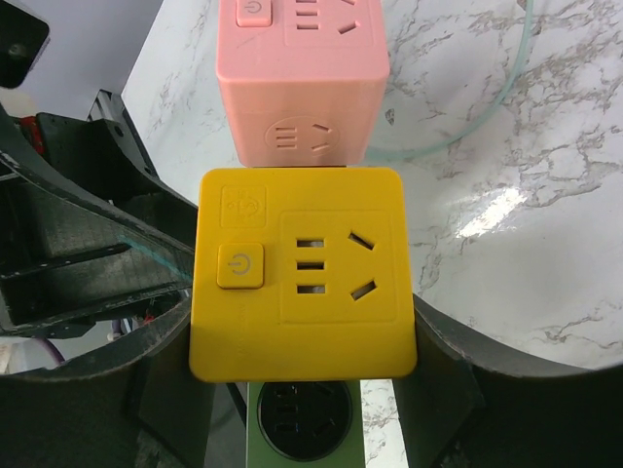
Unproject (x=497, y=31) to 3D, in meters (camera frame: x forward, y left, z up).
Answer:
(0.208, -0.104, 0.112)

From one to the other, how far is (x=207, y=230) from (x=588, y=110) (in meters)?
0.188

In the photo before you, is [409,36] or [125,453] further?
[409,36]

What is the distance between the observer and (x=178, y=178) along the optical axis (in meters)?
0.403

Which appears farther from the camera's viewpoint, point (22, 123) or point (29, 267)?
point (22, 123)

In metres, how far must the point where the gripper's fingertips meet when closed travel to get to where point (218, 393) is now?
0.240

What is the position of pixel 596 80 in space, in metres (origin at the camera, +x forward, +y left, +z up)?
(0.179, -0.136, 0.073)

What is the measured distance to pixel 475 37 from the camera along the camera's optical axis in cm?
21.6

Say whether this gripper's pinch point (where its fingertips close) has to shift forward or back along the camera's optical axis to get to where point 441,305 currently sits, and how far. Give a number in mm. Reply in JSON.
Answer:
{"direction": "forward", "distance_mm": 71}

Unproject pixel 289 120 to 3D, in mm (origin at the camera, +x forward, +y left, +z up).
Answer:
(134, 7, 40)

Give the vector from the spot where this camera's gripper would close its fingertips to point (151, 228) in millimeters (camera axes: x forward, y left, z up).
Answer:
(16, 67, 23)

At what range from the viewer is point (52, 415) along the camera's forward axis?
50 mm

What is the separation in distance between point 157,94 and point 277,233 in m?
0.411

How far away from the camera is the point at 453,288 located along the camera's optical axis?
0.216 m

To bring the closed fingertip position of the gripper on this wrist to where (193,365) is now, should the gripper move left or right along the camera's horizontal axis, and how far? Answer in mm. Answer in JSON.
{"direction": "left", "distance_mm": 28}

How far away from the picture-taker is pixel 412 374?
0.104 meters

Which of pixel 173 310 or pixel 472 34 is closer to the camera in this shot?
pixel 173 310

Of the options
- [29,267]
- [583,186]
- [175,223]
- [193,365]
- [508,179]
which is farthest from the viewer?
[175,223]

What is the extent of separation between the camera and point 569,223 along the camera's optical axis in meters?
0.183

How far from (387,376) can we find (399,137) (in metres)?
0.179

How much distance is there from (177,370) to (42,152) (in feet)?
0.541

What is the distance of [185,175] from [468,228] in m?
0.290

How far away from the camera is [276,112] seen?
131 mm

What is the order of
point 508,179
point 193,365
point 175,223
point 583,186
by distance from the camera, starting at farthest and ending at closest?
point 175,223
point 508,179
point 583,186
point 193,365

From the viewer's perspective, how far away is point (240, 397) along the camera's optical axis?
330 millimetres

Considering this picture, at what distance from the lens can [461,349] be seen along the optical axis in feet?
0.263

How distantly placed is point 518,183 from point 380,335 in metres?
0.145
